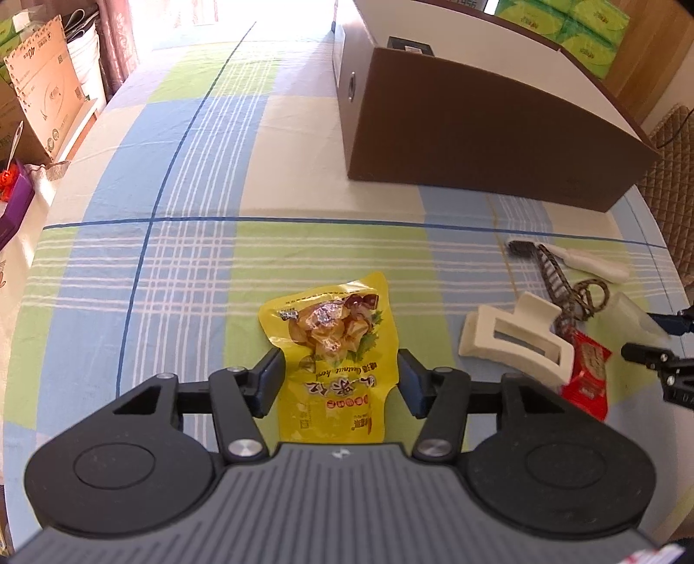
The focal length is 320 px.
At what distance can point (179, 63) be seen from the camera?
33.1 centimetres

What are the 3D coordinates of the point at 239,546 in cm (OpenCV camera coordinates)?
(-1.5, 4.1, 3.4)

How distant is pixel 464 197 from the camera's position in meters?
0.269

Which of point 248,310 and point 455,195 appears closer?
point 248,310

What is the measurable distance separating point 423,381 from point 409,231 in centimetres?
15.7

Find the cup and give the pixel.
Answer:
(633, 317)

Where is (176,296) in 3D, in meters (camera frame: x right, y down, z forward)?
(-0.109, 0.013, 0.196)

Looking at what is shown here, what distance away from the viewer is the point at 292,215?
237 millimetres

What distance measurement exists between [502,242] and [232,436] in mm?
258

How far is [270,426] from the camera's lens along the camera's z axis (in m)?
0.164

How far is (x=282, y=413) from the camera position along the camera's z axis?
14.0 centimetres

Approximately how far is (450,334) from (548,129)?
0.183m

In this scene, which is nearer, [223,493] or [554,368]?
[223,493]

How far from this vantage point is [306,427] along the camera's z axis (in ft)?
0.454

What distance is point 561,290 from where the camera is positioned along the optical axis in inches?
8.97

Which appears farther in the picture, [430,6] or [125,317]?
[430,6]

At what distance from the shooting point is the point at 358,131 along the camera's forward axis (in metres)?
0.211

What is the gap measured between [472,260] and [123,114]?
39.3cm

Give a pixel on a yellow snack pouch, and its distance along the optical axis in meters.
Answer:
(334, 347), 0.146 meters
